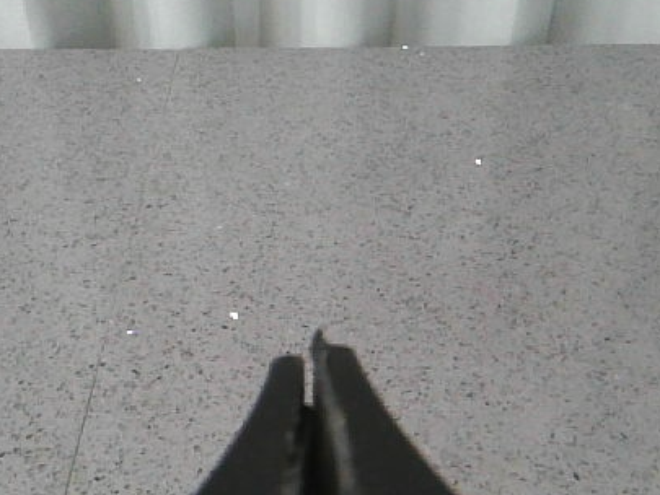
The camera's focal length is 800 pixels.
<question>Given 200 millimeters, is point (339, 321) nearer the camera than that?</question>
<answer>no</answer>
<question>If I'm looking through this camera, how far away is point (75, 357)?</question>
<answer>395 millimeters</answer>
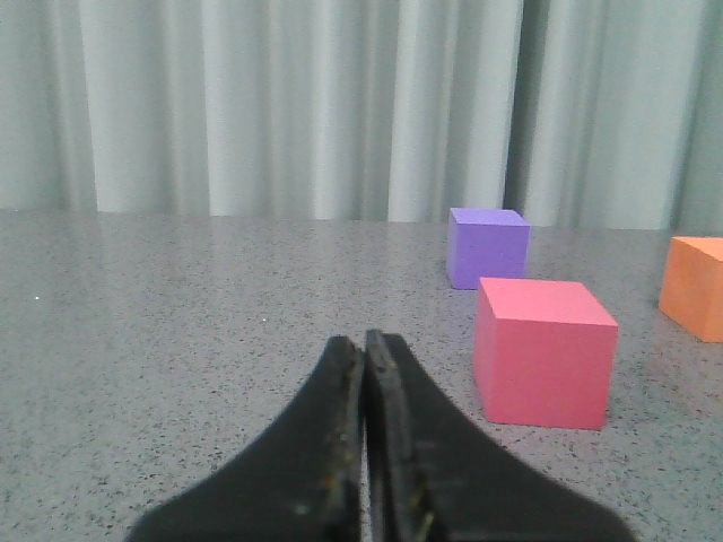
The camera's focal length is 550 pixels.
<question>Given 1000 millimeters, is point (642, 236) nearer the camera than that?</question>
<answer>yes</answer>
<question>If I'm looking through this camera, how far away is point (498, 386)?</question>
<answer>291 millimeters</answer>
